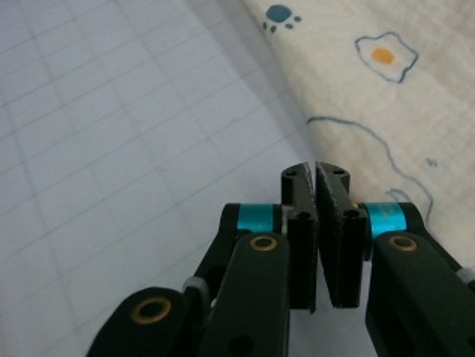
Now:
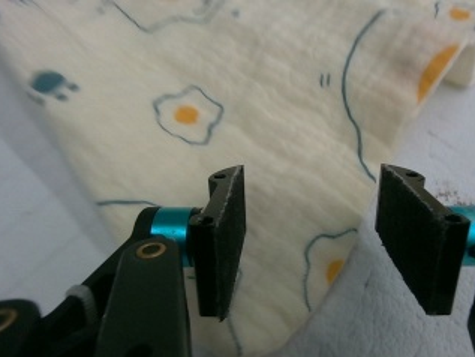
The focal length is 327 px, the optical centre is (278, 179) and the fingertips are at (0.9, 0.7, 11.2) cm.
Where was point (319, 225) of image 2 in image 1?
out of view
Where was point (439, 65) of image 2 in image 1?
out of view
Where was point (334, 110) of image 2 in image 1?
out of view
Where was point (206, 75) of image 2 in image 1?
[407, 23]
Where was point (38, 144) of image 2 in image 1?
[249, 64]
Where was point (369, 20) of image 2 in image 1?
out of view
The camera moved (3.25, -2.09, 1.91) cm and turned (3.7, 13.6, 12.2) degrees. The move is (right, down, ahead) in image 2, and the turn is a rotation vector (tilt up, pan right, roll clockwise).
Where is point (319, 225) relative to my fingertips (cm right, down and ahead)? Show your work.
In image 1: out of view, so can't triangulate
Depth by eye ≈ 9.6 cm
Right of the camera = (x − centre x) × depth / focal length = (319 − 278) × 9.6 / 327 = 1.2 cm
Down from the camera = (y − centre y) × depth / focal length = (225 − 179) × 9.6 / 327 = 1.4 cm
From the fingertips = (right, down, depth) − fingertips = (1.2, 1.4, 9.6) − (0.9, 0.7, 11.2) = (0.3, 0.7, -1.6) cm
Between the fingers? yes
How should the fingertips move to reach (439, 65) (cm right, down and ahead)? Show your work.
In image 1: out of view, so can't triangulate
Depth by eye ≈ 13.8 cm
Right of the camera = (x − centre x) × depth / focal length = (439 − 278) × 13.8 / 327 = 6.8 cm
Down from the camera = (y − centre y) × depth / focal length = (65 − 179) × 13.8 / 327 = -4.8 cm
From the fingertips = (right, down, depth) − fingertips = (6.8, -4.8, 13.8) − (0.9, 0.7, 11.2) = (5.9, -5.5, 2.6) cm
Between the fingers? no
